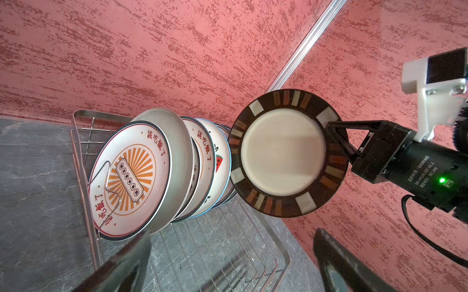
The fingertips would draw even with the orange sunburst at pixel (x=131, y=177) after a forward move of 16.7 cm.
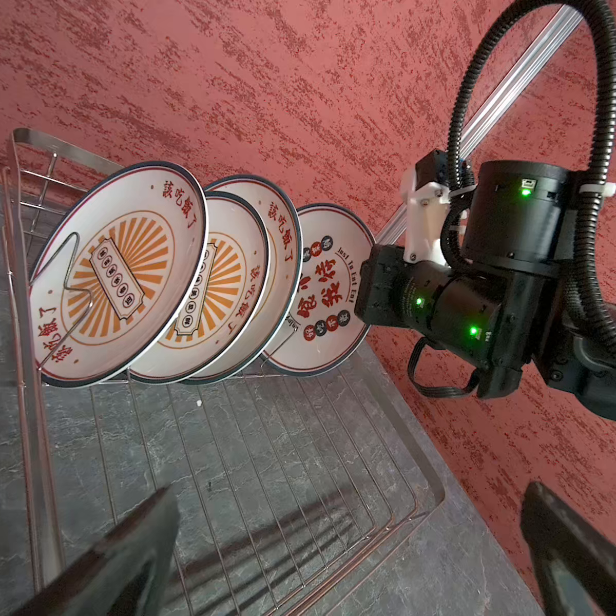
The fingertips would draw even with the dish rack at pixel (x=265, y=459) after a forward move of 20.2 cm.
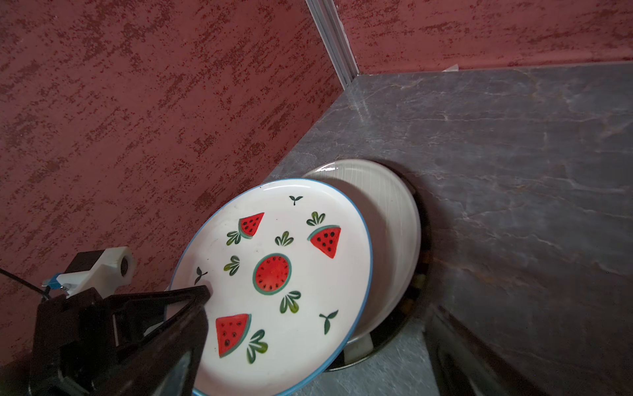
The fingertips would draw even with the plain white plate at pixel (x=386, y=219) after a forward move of 12.3 cm.
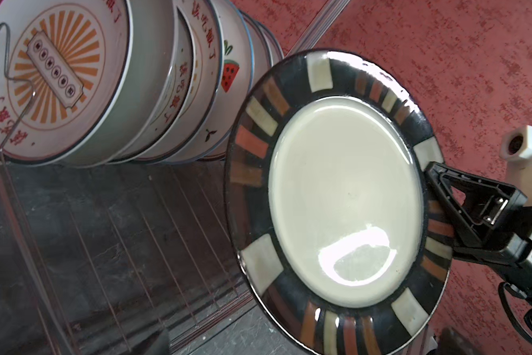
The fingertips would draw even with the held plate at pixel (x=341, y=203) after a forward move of 12.2 cm.
